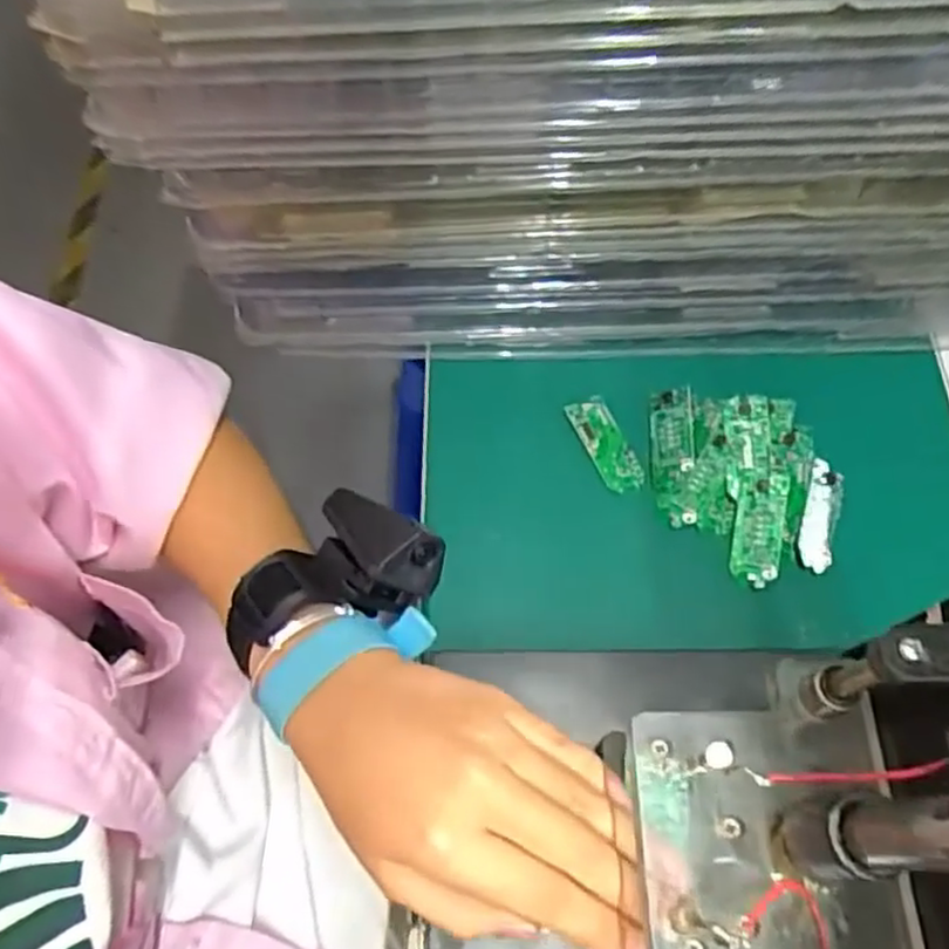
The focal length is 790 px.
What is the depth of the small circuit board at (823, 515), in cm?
41.8
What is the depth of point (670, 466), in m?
0.426
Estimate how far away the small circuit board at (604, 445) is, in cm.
43.7
